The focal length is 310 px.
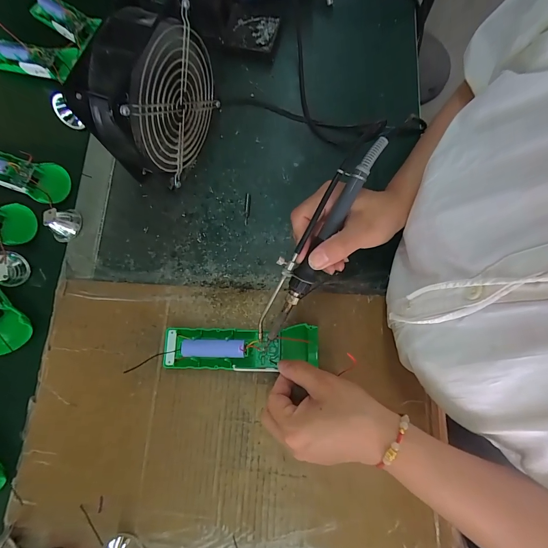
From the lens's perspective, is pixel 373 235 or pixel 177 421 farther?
pixel 177 421

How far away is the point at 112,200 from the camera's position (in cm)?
37.3

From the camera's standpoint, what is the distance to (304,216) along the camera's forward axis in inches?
10.74

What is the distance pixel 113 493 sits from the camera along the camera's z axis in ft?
1.000

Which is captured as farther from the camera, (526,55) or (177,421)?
(177,421)

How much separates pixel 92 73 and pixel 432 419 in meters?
0.432

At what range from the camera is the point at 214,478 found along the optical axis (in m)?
0.306

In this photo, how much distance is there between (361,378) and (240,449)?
144mm

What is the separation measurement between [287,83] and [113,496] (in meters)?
0.509

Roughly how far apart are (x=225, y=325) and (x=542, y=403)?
0.874 ft

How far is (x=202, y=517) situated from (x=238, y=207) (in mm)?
327

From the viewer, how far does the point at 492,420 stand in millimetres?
218

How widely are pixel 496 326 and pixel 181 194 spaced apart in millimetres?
335

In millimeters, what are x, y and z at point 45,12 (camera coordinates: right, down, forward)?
(-271, -310, 375)

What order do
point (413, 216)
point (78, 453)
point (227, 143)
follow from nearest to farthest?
1. point (413, 216)
2. point (78, 453)
3. point (227, 143)

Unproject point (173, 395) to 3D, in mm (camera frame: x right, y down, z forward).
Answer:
(-106, 129, 328)

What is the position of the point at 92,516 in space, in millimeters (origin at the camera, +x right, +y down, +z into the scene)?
(-175, 235, 298)

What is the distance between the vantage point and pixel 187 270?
1.194 ft

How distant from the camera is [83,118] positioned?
276 mm

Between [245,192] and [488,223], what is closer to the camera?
[488,223]

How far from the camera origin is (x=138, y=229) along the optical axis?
1.223 feet

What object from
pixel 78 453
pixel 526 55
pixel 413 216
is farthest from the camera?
pixel 78 453

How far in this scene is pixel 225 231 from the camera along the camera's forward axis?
37.5 cm
